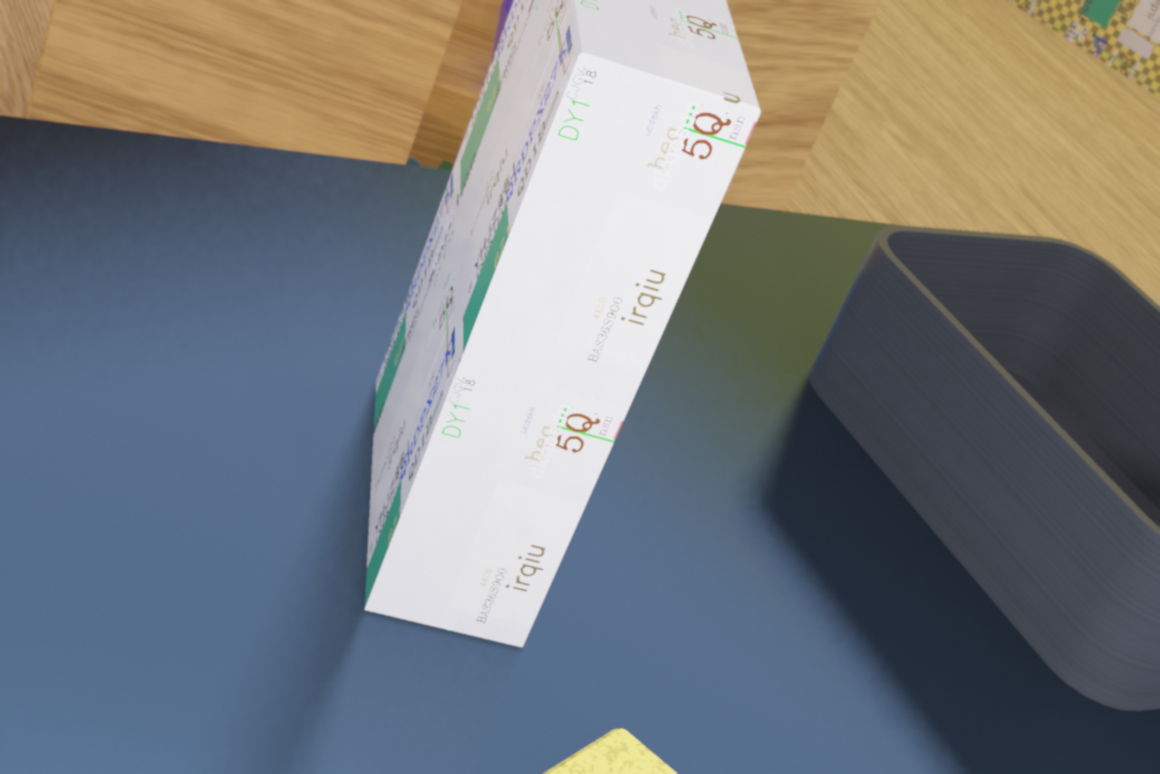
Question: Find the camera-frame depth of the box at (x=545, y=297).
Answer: 625 mm.

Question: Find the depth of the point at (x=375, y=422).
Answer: 783 mm.

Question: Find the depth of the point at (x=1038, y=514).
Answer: 820 mm.

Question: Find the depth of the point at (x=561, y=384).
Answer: 643 mm.

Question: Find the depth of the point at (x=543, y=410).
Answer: 648 mm.

